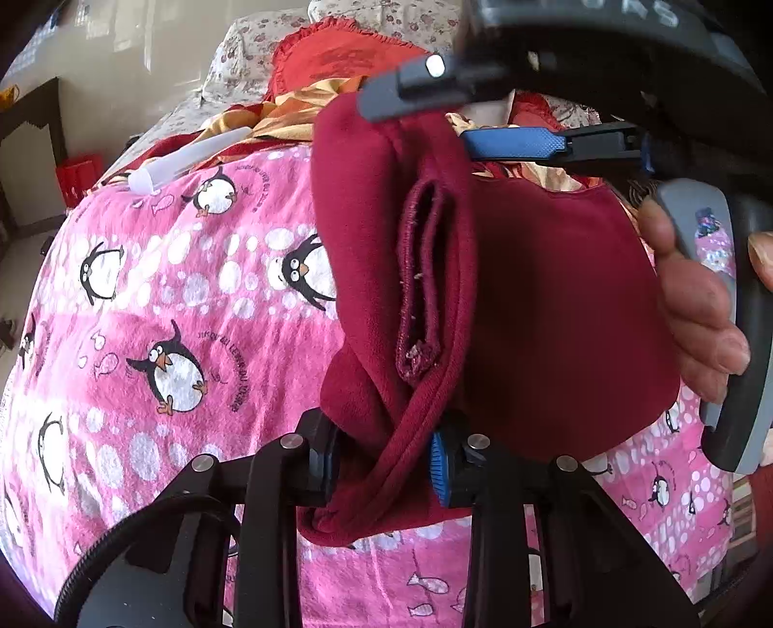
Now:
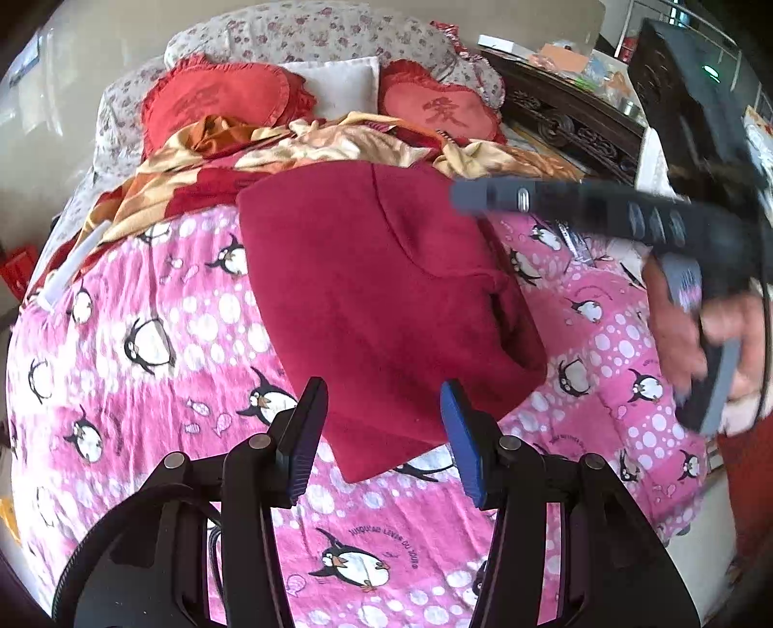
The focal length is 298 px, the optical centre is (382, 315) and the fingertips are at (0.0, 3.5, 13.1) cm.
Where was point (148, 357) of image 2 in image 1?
[319, 286]
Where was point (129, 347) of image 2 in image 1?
[291, 266]
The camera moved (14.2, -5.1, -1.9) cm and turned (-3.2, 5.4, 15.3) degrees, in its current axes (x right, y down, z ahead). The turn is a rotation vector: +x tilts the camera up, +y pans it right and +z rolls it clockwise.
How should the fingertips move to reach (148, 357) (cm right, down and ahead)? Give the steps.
Match in image 1: (319, 286)
Lens distortion: too large to triangulate
Depth ~ 19.7 cm
Right of the camera ~ -20.3 cm
Down from the camera ~ 3.6 cm
Offset = (right, down, depth) - fingertips = (-20.3, 3.6, 19.7) - (0.0, 3.5, 13.1) = (-20.3, 0.1, 6.6) cm
Would closing now pinch that exact spot? no
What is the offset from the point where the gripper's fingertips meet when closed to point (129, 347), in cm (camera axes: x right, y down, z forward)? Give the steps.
Match in image 1: (291, 266)
Lens distortion: too large to triangulate
Depth ~ 19.2 cm
Right of the camera ~ -22.5 cm
Down from the camera ~ 2.8 cm
Offset = (right, down, depth) - fingertips = (-22.5, 2.8, 19.2) - (0.0, 3.5, 13.1) = (-22.5, -0.7, 6.1) cm
Would closing now pinch that exact spot? no
